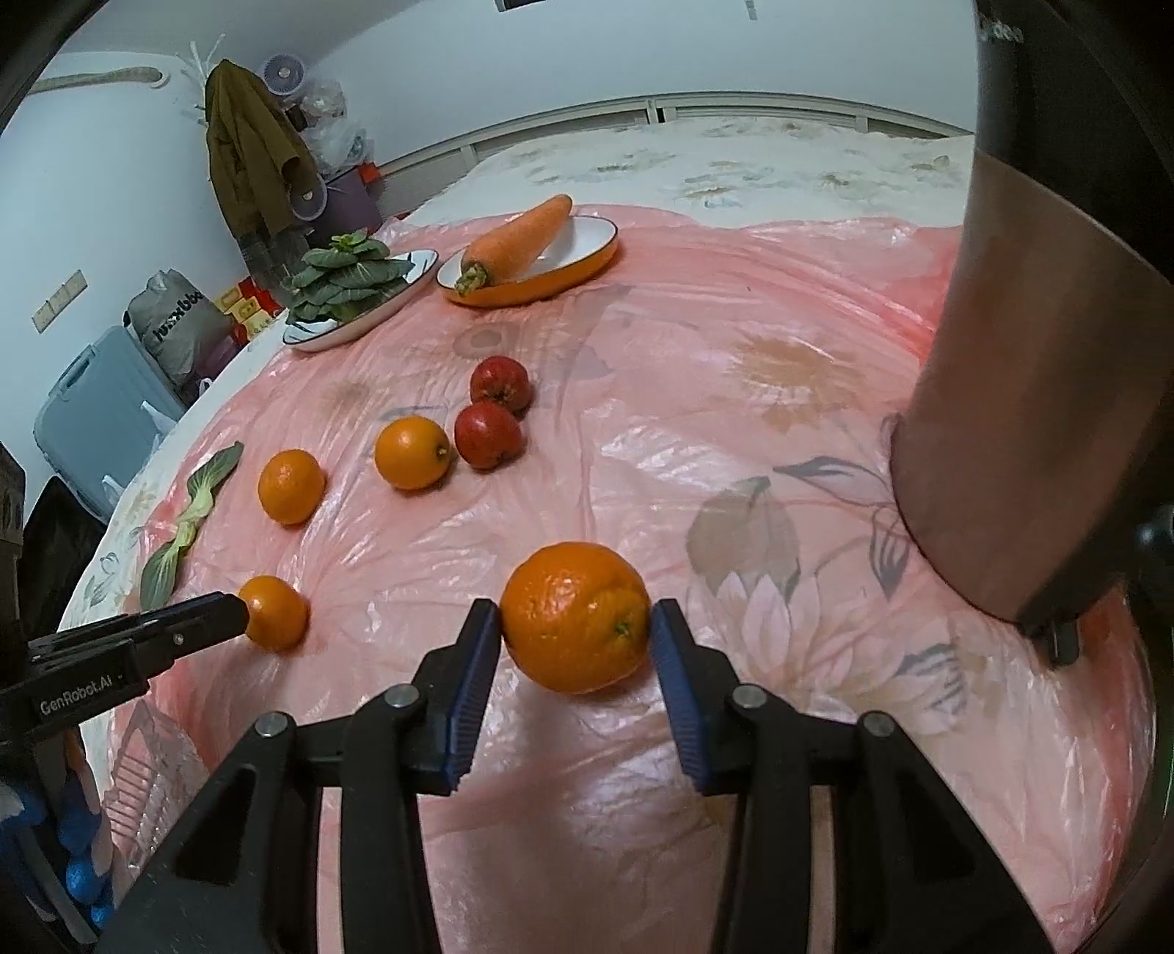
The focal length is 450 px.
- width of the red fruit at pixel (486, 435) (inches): 1.3
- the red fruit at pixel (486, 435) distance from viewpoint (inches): 8.4
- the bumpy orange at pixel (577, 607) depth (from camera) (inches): 4.4
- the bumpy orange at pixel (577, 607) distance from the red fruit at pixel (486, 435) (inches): 4.9
